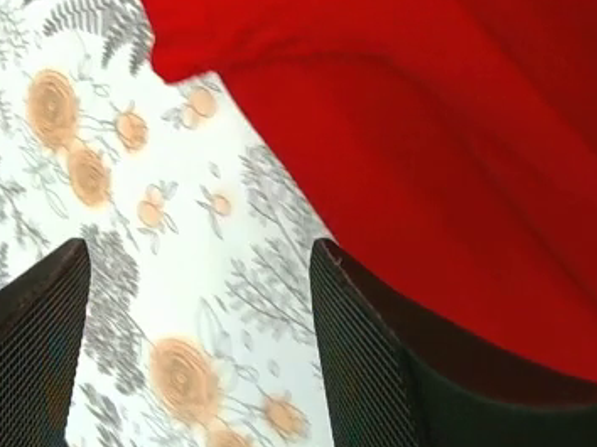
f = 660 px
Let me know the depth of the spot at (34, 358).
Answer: approx. 3.9 inches
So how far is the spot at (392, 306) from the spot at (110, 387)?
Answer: approx. 10.4 inches
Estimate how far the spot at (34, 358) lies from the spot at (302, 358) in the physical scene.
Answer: approx. 6.9 inches
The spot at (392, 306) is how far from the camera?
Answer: approx. 4.2 inches
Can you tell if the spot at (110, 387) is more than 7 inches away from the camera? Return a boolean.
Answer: true
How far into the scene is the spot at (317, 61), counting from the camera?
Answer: approx. 8.9 inches
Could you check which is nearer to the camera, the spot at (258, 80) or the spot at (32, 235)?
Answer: the spot at (258, 80)
